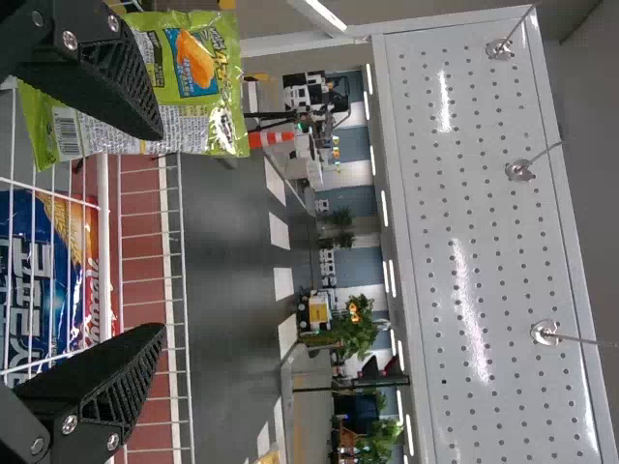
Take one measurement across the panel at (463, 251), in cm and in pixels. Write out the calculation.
True size ~ 19.7 cm
Edges: (398, 263), (576, 232)
Size in pixels = sqrt((576 - 398)**2 + (263 - 232)**2) = 181 px
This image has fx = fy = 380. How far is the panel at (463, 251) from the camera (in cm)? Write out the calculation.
Depth = focal length * true size / size in pixels = 380 * 19.7 / 181 = 41.4 cm
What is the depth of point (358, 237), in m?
7.85
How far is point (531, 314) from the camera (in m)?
0.41
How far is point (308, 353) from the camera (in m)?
6.55
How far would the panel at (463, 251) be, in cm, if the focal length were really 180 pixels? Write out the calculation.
Depth = focal length * true size / size in pixels = 180 * 19.7 / 181 = 19.6 cm
